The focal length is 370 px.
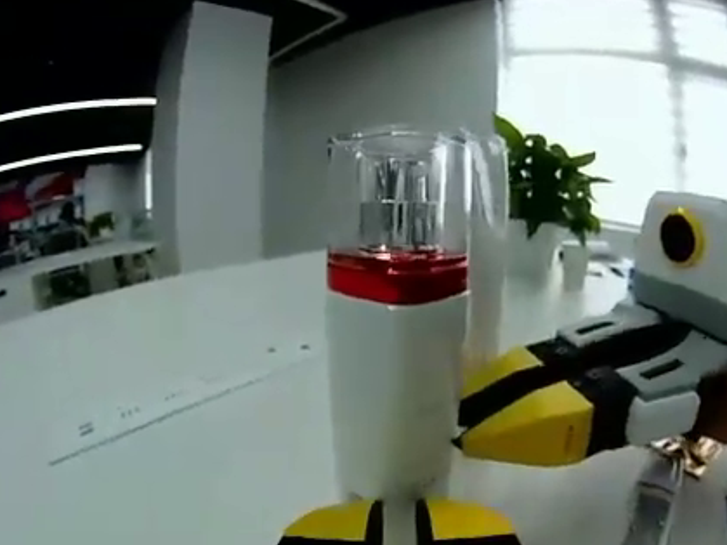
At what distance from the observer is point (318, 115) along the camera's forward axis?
10.860ft

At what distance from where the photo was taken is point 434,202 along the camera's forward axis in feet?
0.323

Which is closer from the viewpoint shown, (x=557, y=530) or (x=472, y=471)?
(x=557, y=530)

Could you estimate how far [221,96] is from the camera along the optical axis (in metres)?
2.436

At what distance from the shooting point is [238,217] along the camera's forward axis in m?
2.731

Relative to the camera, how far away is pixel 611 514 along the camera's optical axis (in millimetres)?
130

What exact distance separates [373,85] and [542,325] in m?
2.938

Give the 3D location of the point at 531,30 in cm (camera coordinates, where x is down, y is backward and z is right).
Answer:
(-172.2, -193.1, 108.0)

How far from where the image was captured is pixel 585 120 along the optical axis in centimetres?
184.2

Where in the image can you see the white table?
(78, 518)

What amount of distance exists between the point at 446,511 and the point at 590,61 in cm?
258.8

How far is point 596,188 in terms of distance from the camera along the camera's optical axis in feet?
6.130

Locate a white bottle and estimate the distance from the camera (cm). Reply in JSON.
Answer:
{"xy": [399, 377], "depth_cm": 10.1}

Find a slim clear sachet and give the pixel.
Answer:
[651,526]

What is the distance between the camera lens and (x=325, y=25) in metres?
2.955

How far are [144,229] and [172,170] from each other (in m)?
1.806

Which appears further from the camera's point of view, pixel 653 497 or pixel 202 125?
pixel 202 125

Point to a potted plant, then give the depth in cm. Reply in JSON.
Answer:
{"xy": [547, 188], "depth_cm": 72.5}

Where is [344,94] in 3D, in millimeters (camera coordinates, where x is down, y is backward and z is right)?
(-1631, -3080, -194)

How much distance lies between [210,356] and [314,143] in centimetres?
332.6

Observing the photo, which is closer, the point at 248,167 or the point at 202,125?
the point at 202,125
